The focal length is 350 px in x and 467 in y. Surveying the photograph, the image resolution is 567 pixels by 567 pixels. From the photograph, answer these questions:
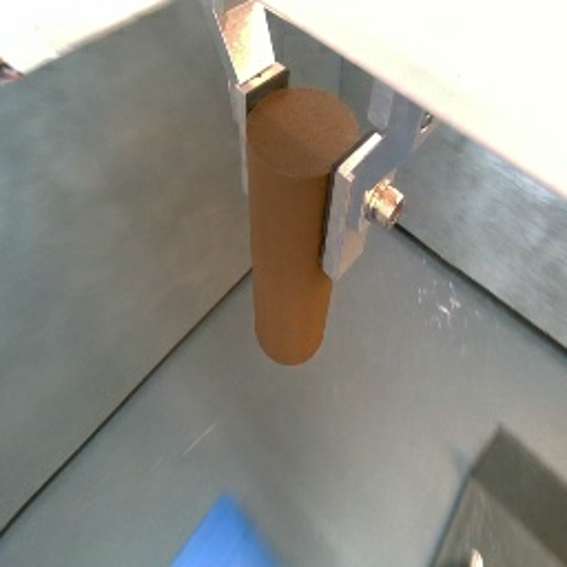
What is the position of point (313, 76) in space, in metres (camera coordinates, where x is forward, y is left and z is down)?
(0.426, -0.045, -0.194)

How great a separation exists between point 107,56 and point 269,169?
0.251 m

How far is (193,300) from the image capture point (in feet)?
1.131

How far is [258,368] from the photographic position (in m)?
0.333

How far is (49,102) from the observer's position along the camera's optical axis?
271 millimetres

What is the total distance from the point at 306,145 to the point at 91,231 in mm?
236

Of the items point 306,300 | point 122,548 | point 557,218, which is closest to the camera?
point 306,300

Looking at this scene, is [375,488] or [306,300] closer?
[306,300]

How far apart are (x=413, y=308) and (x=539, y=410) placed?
12.9 centimetres

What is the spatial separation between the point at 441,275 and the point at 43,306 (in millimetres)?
389

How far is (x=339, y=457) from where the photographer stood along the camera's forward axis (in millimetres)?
296

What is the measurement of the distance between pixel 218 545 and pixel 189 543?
1.9 centimetres

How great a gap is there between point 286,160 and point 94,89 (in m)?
0.246

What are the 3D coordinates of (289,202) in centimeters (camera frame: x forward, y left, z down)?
(12.5, -0.4, -2.2)

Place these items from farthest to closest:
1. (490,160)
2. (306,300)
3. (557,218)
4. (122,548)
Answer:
(490,160) > (557,218) > (122,548) > (306,300)

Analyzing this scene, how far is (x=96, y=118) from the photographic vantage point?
290 mm

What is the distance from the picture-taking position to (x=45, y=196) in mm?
272

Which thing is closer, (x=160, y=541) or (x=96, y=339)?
(x=160, y=541)

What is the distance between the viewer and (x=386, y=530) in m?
0.270

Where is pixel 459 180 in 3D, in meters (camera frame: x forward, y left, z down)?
(0.373, -0.198, -0.086)

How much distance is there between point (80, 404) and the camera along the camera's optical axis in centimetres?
29.1

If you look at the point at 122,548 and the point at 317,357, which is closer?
the point at 122,548

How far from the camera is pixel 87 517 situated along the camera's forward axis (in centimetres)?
27.2
